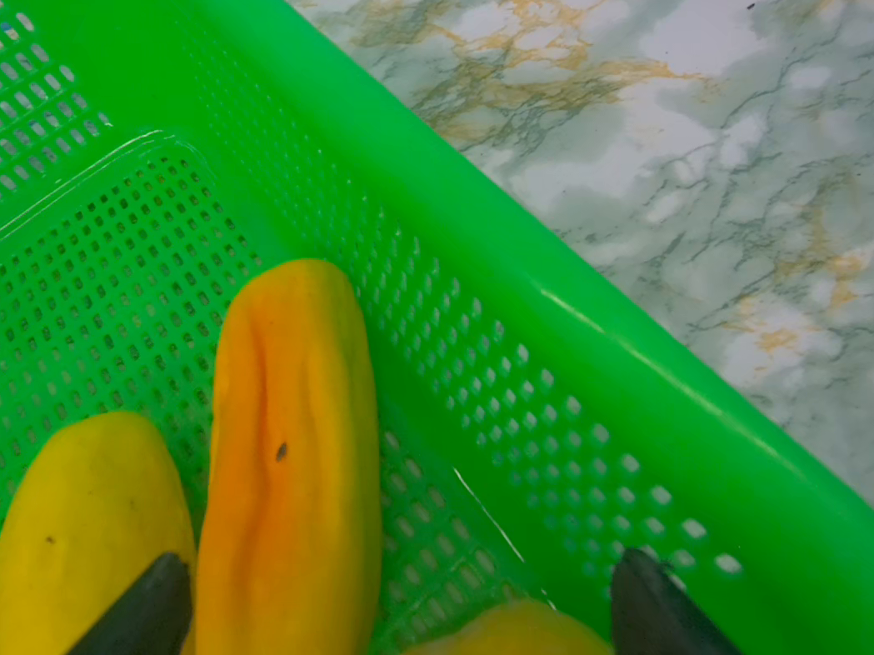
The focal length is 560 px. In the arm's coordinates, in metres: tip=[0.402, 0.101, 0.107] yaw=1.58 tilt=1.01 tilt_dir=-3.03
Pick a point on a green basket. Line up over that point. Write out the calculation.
Green basket: at (506, 297)
Spot straight below the gripper: (440, 596)
Gap right in the image ~ 0.024 m
Gap up in the image ~ 0.048 m
Image right, in the arm's axes = (cos(yaw), sin(yaw)) = (cos(1.58), sin(1.58)) = (-0.009, 1.000)
Image up, in the arm's axes = (-sin(yaw), cos(yaw)) = (-1.000, -0.009)
Move = gap right * image right + gap up * image up = 0.024 * (-0.009, 1.000) + 0.048 * (-1.000, -0.009) = (-0.048, 0.024) m
Goal = tip + move = (0.402, 0.101) + (-0.048, 0.024) = (0.354, 0.125) m
Distance to move = sqrt((-0.048)**2 + 0.024**2) = 0.054 m
Lined up before moving (within 0.02 m)? 0.054 >= 0.02, so no
